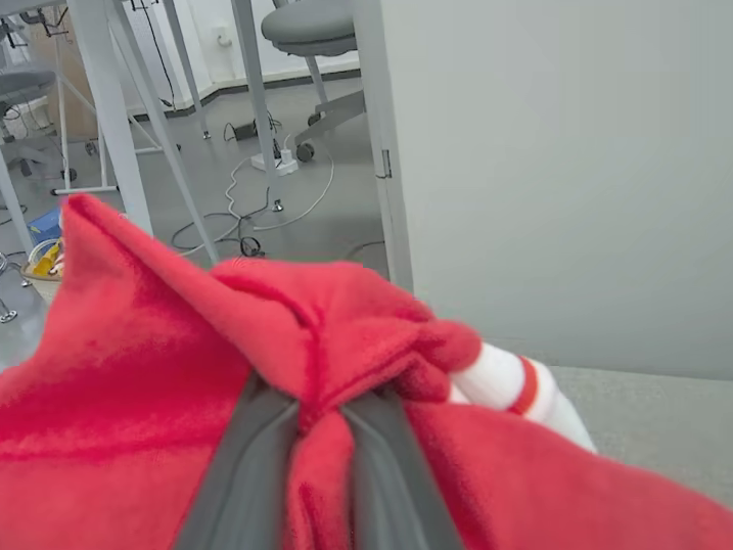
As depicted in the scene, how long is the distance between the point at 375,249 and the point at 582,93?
2.784 feet

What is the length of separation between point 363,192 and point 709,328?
44.30 inches

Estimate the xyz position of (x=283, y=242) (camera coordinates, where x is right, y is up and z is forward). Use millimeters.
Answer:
(-237, 93, 1406)

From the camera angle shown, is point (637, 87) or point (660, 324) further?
point (660, 324)

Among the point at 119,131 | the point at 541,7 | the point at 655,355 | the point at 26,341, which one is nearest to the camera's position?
the point at 541,7

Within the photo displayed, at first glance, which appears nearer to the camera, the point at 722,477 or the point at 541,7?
the point at 722,477

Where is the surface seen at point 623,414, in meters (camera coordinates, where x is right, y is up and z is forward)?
(0.174, -0.096, 0.362)

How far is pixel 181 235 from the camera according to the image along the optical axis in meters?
1.503

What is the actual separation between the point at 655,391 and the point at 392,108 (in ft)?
1.161

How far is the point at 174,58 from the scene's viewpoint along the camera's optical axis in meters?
2.288

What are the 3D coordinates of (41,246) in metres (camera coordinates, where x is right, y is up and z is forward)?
(-0.854, 0.077, 1.207)

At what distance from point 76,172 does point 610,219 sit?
233.5cm

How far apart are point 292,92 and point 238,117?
1.239 ft

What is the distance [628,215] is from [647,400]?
227 mm

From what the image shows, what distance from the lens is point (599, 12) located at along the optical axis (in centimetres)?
44.1

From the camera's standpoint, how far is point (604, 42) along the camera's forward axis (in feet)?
1.485

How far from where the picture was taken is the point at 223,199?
5.579ft

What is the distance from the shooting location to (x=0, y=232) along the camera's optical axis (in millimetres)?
1752

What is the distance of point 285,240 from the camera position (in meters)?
1.415

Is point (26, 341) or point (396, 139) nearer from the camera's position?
point (396, 139)

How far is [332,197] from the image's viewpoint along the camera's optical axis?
159.9 centimetres

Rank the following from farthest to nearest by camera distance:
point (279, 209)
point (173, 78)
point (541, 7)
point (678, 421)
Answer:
point (173, 78)
point (279, 209)
point (541, 7)
point (678, 421)

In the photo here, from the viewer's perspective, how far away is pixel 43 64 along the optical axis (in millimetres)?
2064
